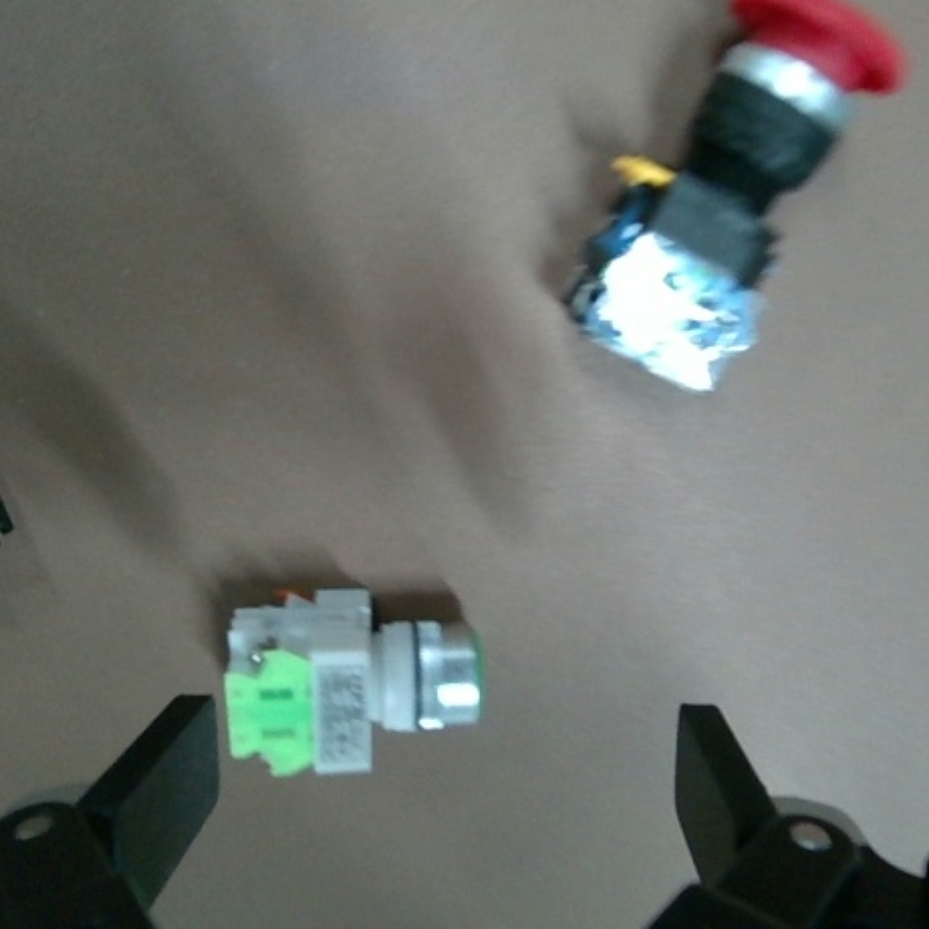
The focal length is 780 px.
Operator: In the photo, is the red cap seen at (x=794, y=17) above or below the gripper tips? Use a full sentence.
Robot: In the photo, the red cap seen at (x=794, y=17) is above the gripper tips.
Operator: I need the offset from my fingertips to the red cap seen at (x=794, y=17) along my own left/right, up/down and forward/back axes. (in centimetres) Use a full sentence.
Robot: Seen from the gripper's frame, the fingertips reach the red cap seen at (x=794, y=17) by moving 6.6 centimetres right, 14.5 centimetres up and 0.6 centimetres back.
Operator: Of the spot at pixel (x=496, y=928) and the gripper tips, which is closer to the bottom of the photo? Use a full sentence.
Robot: The spot at pixel (x=496, y=928) is nearer the bottom of the photo than the gripper tips.
